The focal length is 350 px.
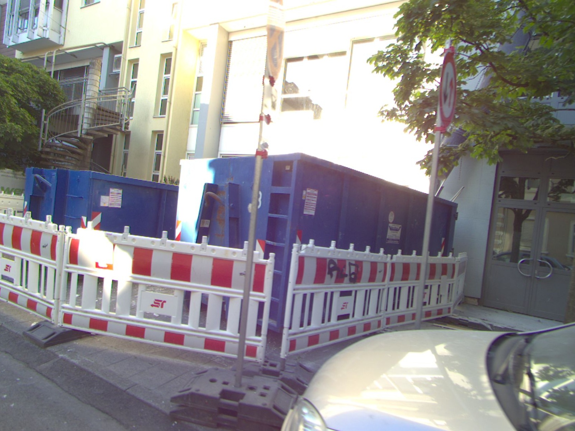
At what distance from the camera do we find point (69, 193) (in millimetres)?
5541

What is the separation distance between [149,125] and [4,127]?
4.69 meters

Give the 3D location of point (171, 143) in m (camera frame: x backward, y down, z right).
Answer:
(-13.18, -2.60, -4.33)

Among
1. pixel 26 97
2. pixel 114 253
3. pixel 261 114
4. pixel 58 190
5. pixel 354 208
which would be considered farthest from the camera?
pixel 26 97

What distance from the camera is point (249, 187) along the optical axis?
433 cm

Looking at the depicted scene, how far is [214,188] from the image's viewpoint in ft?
15.4

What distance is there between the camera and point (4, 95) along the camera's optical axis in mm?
10186

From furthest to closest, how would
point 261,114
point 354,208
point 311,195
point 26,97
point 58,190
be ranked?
point 26,97, point 58,190, point 354,208, point 311,195, point 261,114

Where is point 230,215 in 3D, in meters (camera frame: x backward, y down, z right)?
(-4.29, 0.00, -0.69)

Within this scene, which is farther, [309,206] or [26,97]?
[26,97]

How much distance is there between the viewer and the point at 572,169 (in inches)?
302

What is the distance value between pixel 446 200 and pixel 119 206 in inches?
281

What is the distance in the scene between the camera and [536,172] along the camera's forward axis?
797 cm

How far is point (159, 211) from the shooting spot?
6.30m

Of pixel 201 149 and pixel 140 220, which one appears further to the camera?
pixel 201 149

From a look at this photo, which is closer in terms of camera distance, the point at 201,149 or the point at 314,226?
the point at 314,226

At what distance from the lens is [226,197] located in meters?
4.32

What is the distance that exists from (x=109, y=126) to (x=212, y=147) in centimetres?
341

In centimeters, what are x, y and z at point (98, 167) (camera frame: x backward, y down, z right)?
(-1528, -199, -825)

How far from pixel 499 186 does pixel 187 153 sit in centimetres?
1048

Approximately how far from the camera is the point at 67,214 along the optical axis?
18.0ft

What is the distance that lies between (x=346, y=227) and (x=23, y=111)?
1092 cm

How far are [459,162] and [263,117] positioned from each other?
3.93 meters
